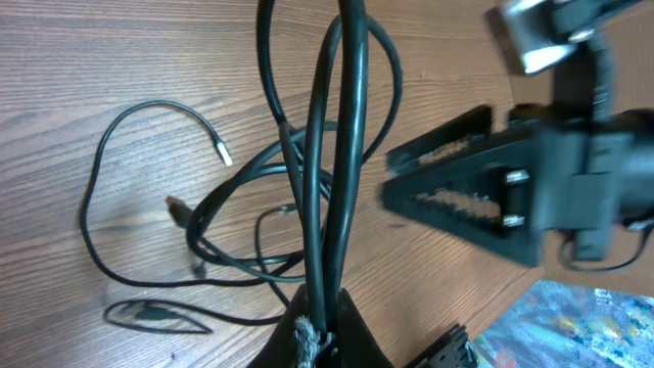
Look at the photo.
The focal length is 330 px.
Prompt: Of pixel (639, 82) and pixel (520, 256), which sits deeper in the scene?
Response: Pixel (639, 82).

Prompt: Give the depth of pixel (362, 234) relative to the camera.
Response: 0.538 m.

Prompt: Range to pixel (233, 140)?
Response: 0.427 m.

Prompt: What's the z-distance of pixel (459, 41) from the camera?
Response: 0.738 m.

